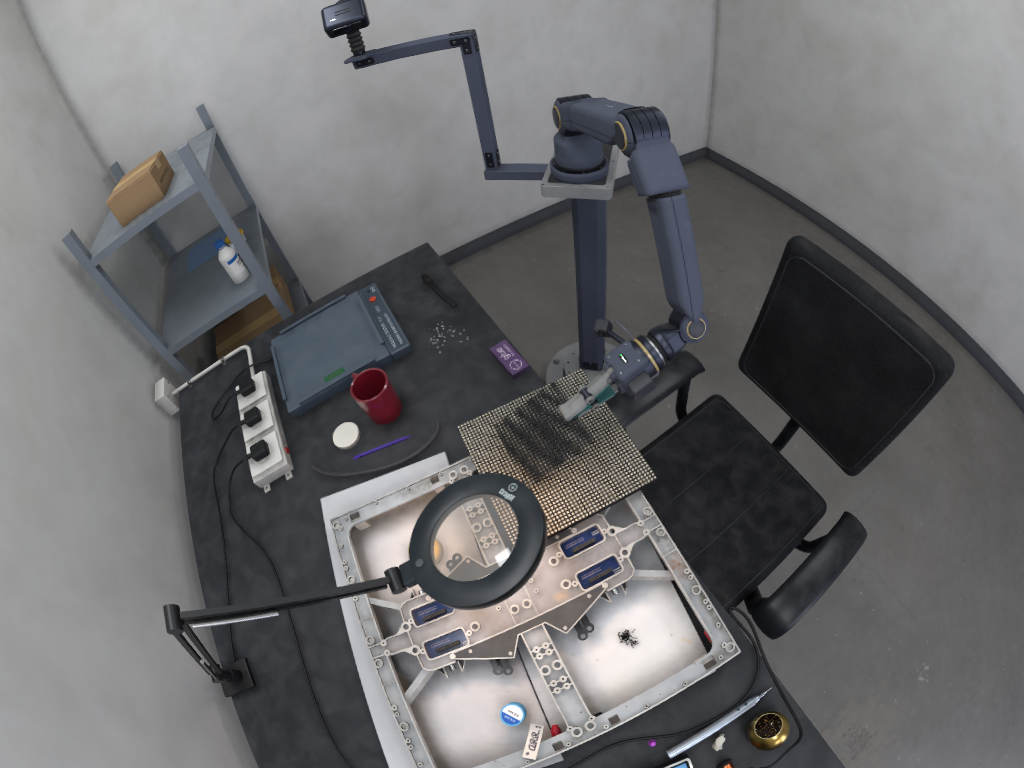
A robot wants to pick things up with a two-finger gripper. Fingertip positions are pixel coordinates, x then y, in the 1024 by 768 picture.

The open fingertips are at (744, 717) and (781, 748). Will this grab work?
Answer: Yes

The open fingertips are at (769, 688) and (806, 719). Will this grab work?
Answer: No

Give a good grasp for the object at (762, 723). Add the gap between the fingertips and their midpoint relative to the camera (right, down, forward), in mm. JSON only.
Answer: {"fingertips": [[755, 754], [777, 705]], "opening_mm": 83, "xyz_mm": [375, 509, 456]}

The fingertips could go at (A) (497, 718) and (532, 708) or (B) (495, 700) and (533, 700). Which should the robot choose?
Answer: A

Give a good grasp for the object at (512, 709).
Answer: [[502, 700], [526, 725]]

